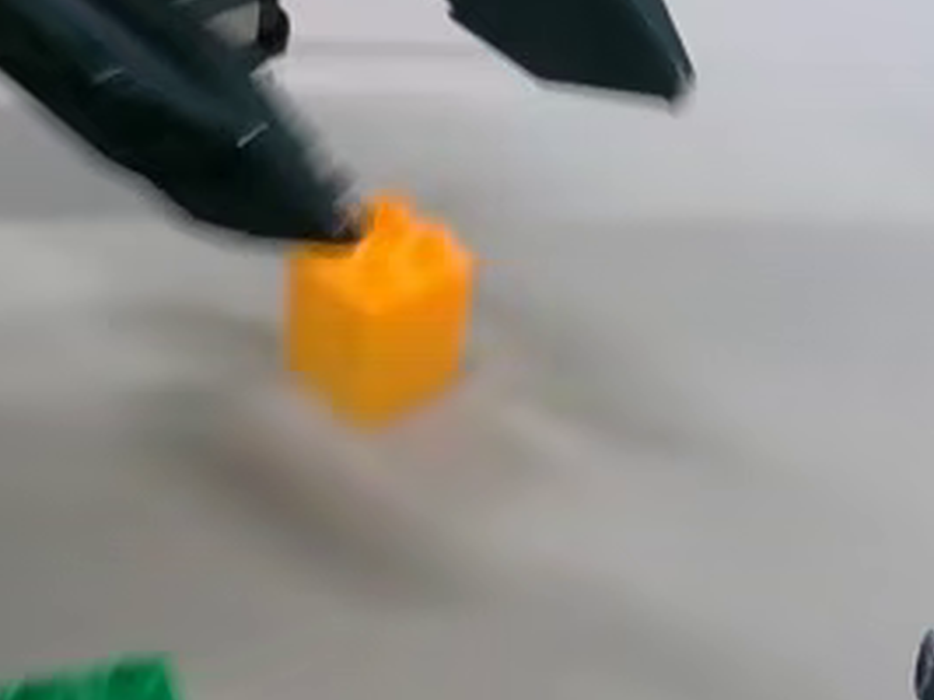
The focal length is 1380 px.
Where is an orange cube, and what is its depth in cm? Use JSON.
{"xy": [383, 306], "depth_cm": 28.8}
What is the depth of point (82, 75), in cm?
21.0
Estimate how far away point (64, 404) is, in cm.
31.2
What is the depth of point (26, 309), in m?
0.334
